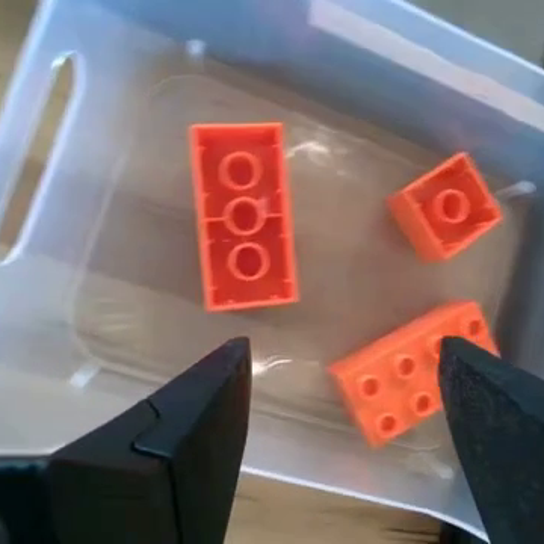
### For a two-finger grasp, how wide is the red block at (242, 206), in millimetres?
32 millimetres

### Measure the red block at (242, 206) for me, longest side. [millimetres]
65 millimetres

